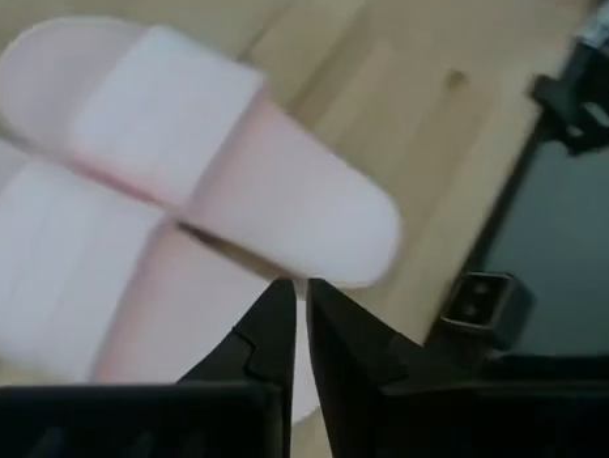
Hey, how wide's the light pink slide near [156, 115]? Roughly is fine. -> ~90 mm
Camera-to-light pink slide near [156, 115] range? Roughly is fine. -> ~216 mm
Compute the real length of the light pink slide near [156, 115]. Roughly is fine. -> ~252 mm
